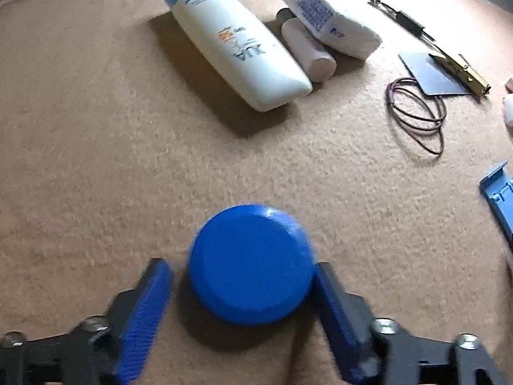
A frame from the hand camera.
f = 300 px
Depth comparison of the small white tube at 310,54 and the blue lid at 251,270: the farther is the small white tube.
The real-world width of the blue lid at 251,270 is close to 0.048m.
